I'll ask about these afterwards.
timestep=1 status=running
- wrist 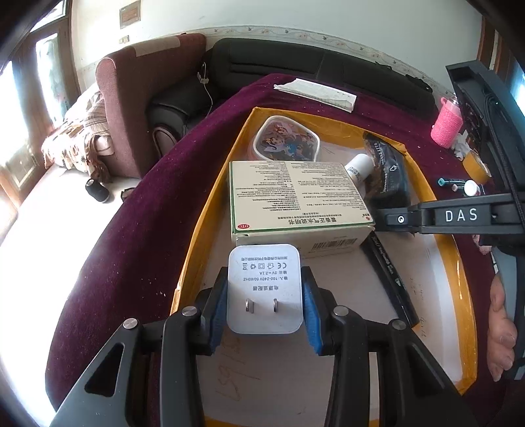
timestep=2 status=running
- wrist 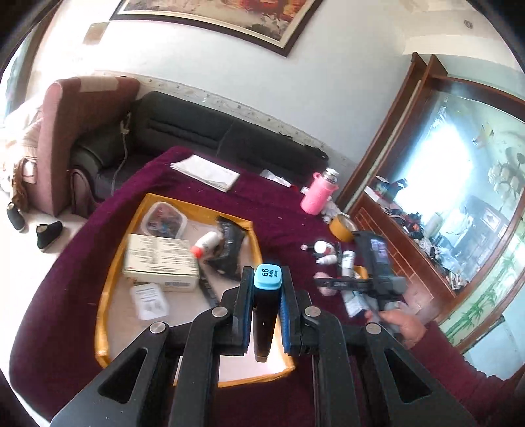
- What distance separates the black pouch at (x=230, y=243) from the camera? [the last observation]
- 34.9 cm
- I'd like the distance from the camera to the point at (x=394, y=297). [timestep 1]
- 12.8 cm
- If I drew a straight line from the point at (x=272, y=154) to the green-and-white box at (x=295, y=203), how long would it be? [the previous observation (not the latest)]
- 7.3 cm
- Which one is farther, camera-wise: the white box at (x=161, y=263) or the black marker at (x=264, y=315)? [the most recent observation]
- The white box
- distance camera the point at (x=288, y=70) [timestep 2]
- 136.0 cm
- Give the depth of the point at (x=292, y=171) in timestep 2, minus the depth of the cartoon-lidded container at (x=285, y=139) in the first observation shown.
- 145.2 cm
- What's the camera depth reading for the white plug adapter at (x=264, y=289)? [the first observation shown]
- 10.3 cm
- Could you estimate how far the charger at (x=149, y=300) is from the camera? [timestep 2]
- 20.0 cm
